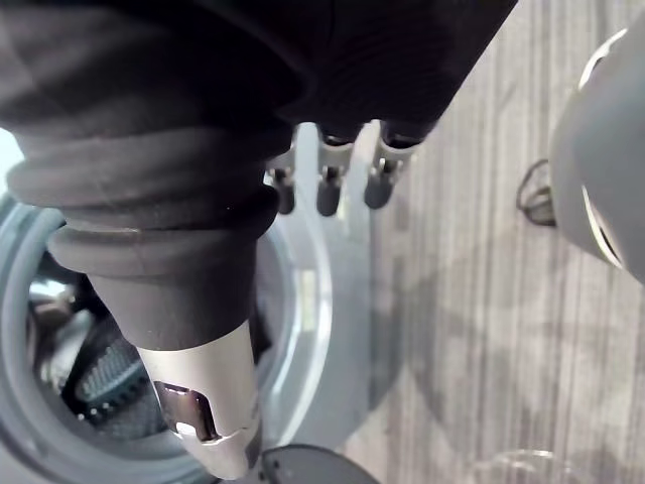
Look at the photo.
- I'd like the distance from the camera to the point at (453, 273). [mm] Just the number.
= 609
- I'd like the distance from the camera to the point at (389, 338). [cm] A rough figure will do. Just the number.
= 69
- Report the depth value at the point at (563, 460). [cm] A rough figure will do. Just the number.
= 50
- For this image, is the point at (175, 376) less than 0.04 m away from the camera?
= no
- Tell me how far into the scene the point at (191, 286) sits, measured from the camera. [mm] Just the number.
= 61
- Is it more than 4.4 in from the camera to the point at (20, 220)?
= yes
